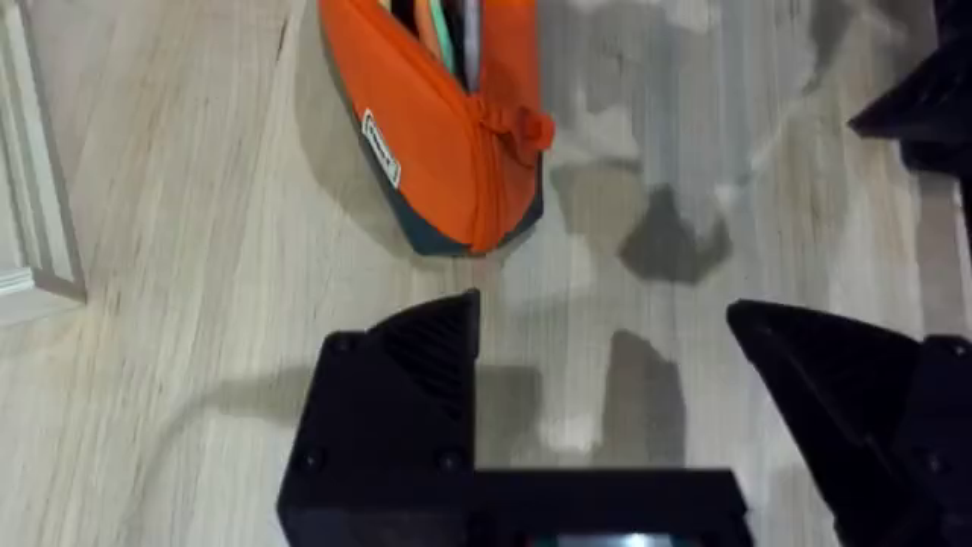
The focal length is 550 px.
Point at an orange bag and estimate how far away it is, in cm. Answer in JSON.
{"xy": [457, 142], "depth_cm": 24.9}
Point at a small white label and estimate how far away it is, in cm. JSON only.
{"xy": [369, 128], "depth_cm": 28.2}
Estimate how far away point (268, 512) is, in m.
0.27
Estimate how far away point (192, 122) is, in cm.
31.4
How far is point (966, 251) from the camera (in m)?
0.37
